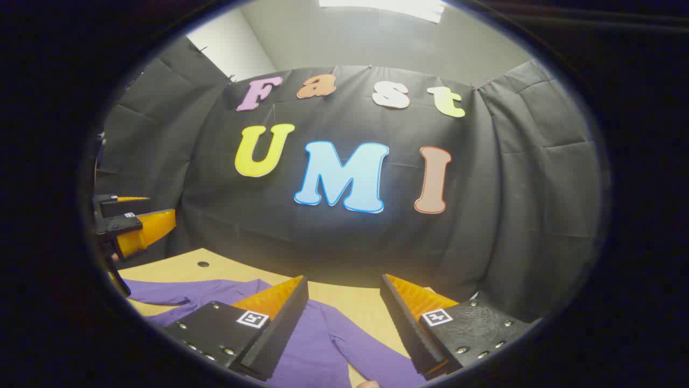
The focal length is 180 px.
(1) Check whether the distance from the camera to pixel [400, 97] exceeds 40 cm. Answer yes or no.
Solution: Yes.
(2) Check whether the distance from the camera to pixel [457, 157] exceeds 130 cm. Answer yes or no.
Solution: No.
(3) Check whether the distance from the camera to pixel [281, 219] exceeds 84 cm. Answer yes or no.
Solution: No.
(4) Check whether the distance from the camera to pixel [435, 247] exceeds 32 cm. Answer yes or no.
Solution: Yes.
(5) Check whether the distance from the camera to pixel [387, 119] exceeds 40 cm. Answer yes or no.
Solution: Yes.
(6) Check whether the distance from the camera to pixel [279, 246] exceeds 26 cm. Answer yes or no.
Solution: Yes.
